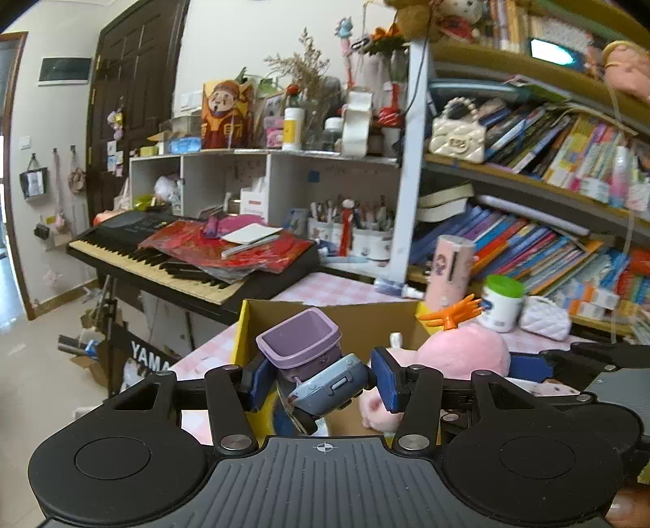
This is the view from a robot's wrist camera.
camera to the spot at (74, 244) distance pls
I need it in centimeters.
84
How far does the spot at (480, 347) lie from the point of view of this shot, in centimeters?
16
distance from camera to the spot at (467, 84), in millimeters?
525
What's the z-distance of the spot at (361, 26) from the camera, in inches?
28
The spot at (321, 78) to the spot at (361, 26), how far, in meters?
0.26
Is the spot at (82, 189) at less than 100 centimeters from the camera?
no
